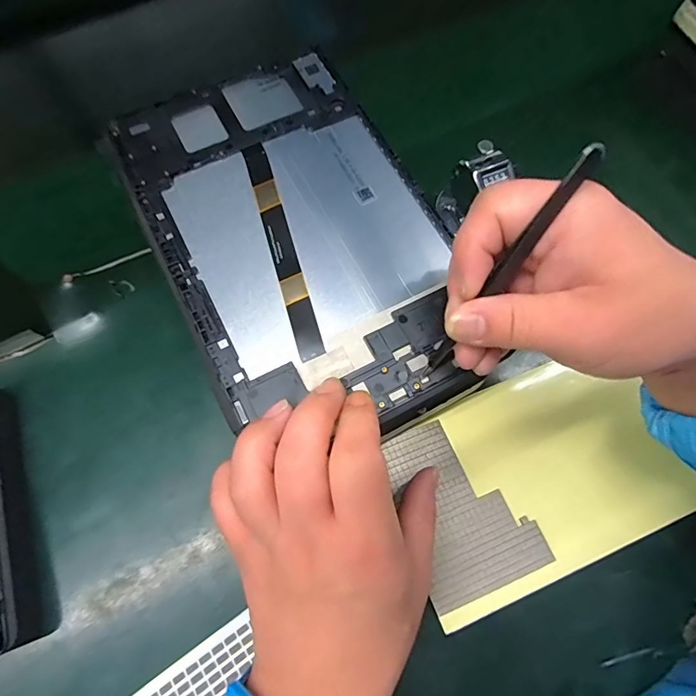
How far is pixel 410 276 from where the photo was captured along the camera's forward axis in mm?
244

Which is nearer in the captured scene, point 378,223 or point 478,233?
point 478,233

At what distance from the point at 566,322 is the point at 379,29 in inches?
35.50

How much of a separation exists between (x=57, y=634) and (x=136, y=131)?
0.983 ft

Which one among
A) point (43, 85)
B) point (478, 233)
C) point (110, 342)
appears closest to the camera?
point (478, 233)

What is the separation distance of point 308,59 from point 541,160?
68.0cm

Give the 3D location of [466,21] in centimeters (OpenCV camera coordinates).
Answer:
(20.6, -56.9, 77.6)

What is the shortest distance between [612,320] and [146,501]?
0.894 feet

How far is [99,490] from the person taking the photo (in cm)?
27.8

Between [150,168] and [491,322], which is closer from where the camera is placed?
[491,322]

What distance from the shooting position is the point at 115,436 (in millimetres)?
283

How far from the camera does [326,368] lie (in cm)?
22.5

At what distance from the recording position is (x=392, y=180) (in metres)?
0.27

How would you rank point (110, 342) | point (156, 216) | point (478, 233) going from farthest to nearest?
point (110, 342) → point (156, 216) → point (478, 233)

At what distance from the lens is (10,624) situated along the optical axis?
0.767 feet

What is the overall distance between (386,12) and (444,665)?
992mm

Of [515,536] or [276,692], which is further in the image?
[515,536]

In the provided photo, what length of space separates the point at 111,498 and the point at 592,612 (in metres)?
0.30

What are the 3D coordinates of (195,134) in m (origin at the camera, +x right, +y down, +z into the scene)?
(-0.095, -0.133, 0.276)

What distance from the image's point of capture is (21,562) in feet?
0.82

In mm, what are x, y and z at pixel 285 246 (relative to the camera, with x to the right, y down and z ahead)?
(-36, -57, 250)

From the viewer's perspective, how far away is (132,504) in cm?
27.6

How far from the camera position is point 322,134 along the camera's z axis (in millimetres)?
277
